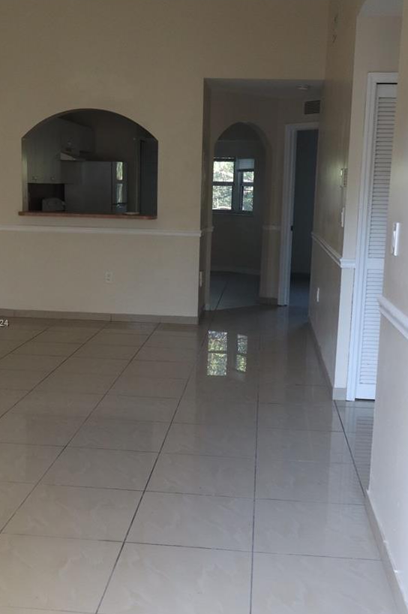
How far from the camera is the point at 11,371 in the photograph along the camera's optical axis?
4721 mm

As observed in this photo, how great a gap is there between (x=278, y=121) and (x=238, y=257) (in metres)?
3.60

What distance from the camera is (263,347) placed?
583 cm

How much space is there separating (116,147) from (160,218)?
4.21 meters

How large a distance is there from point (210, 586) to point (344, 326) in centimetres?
242

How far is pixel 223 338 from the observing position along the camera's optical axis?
6.16m

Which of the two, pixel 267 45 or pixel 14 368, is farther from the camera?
pixel 267 45

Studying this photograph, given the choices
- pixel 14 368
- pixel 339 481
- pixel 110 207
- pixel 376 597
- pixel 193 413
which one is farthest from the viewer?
pixel 110 207

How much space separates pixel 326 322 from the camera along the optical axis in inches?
201

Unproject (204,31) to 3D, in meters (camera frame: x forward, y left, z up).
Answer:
(6.20, 0.00, 2.44)

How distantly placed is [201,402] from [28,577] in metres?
2.06

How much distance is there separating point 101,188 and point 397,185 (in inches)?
296

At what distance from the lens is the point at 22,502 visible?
2.78 m

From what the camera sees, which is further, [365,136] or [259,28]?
[259,28]

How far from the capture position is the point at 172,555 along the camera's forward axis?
2.42 m

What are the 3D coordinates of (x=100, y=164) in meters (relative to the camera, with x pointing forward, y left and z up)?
(9.55, 1.43, 1.97)

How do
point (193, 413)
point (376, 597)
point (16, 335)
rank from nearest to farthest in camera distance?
1. point (376, 597)
2. point (193, 413)
3. point (16, 335)

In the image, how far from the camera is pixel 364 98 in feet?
13.5

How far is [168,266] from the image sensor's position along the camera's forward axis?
658 centimetres

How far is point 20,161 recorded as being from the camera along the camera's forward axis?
6.55m

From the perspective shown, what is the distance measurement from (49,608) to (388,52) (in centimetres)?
342

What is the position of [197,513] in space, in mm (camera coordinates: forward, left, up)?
(2741, 26, -824)

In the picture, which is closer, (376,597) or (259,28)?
(376,597)
